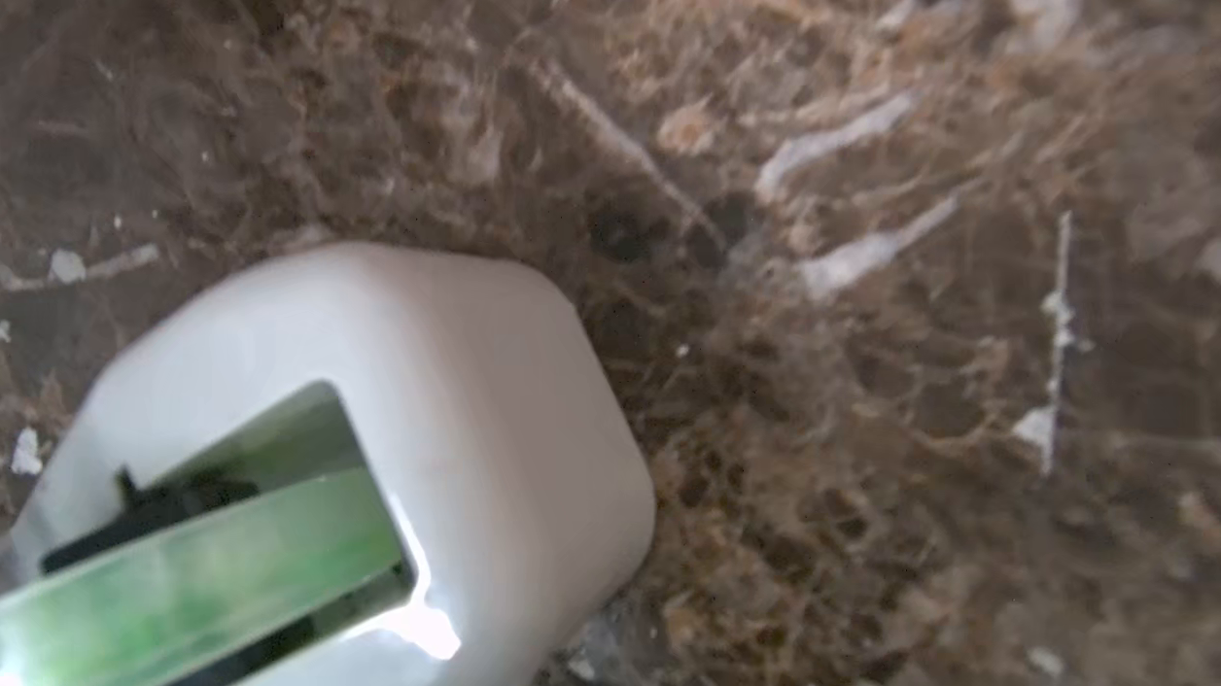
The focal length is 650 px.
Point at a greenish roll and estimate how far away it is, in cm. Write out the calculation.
Location: (111, 629)
Opposite edges: (109, 552), (166, 684)
Span in pixels = sqrt((166 - 109)**2 + (684 - 552)**2) = 144 px
Physical span ~ 1.4 cm
Distance from the camera = focal length * physical span / span in pixels = 650 * 1.4 / 144 = 6.3 cm
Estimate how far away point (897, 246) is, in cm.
9.8
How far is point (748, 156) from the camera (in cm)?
10.3
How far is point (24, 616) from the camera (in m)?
0.065
